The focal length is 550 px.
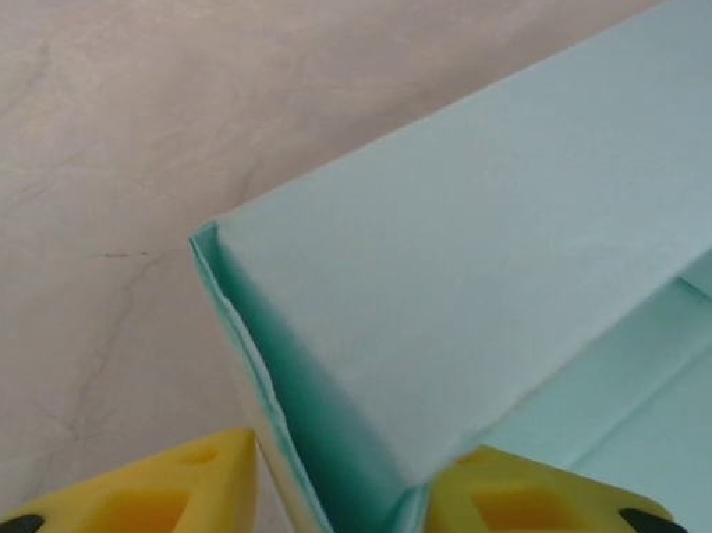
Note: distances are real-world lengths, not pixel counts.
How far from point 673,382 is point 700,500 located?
0.033 metres

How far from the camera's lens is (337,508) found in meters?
0.084

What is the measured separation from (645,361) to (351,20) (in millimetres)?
192

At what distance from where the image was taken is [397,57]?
0.246 meters

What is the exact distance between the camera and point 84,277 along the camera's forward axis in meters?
0.206

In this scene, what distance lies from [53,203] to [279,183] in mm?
97

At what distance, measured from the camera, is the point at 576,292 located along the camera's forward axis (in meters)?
0.092

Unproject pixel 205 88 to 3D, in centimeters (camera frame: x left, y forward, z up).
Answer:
(6.9, 24.5, 8.2)

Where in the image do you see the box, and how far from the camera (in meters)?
(484,265), 0.096 meters

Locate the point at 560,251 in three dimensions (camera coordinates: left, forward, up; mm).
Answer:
(-35, 97, 3)

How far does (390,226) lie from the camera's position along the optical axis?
0.103 metres

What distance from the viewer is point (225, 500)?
2.68 inches

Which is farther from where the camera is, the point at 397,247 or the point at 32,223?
the point at 32,223

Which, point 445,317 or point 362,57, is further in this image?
point 362,57

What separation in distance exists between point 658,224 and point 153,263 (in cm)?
17.0

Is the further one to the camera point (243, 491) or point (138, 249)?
point (138, 249)

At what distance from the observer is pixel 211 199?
0.218 meters

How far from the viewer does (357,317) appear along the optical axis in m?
0.091
